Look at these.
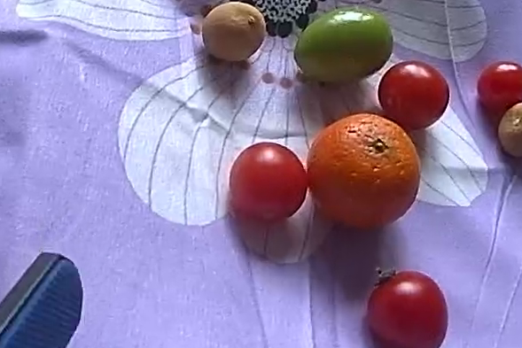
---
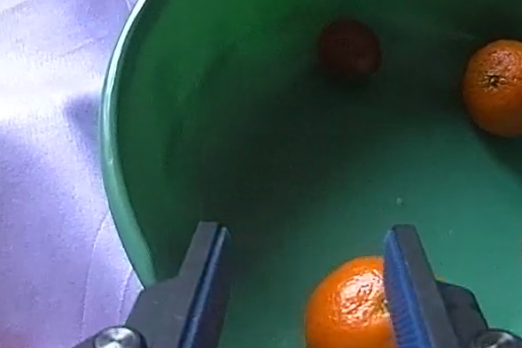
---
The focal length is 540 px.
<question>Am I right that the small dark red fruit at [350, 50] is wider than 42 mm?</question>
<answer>nope</answer>
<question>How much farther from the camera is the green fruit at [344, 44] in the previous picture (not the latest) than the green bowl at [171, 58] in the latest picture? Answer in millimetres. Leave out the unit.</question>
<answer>53</answer>
